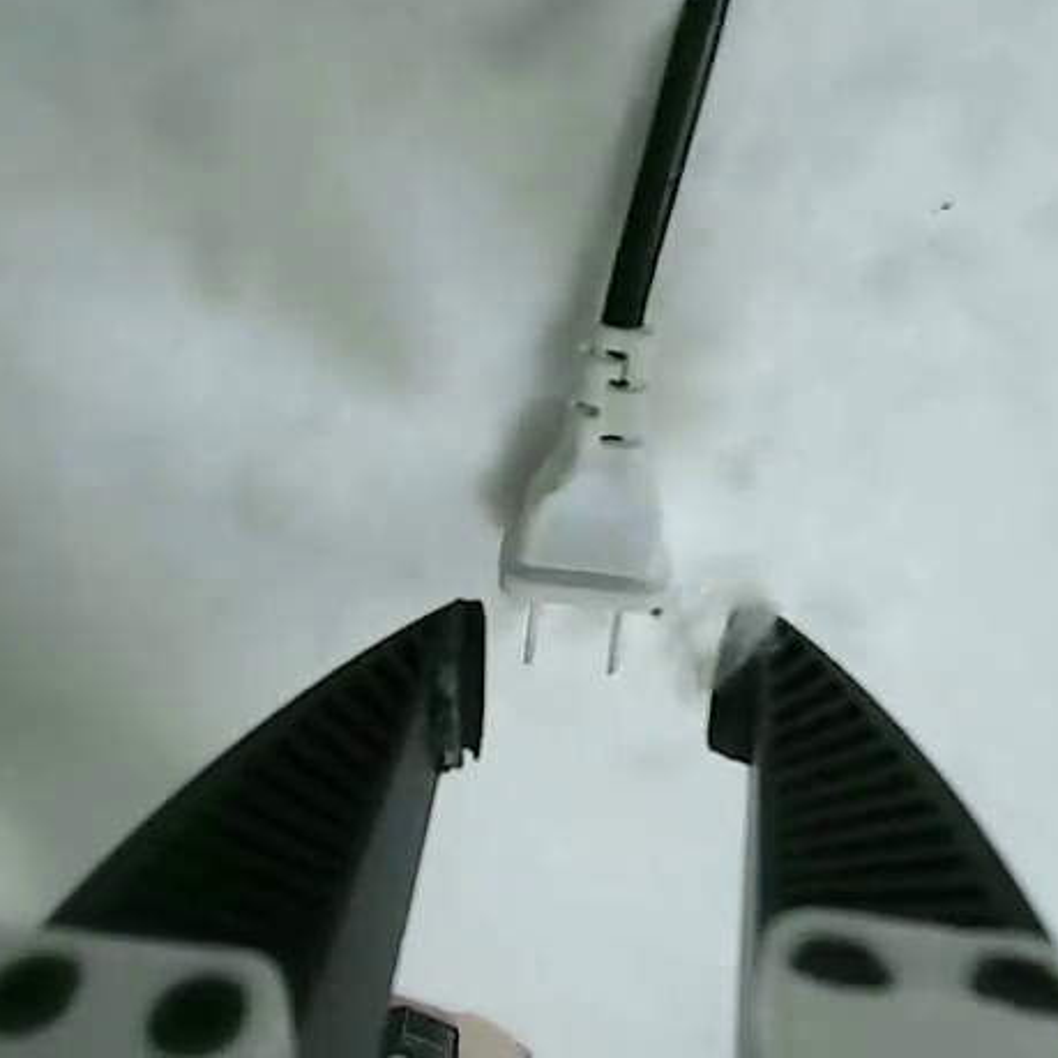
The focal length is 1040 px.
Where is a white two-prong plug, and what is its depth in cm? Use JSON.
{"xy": [584, 545], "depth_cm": 14.9}
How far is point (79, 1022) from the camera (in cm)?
6.9
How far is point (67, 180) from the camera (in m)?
0.13
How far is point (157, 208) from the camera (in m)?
0.13
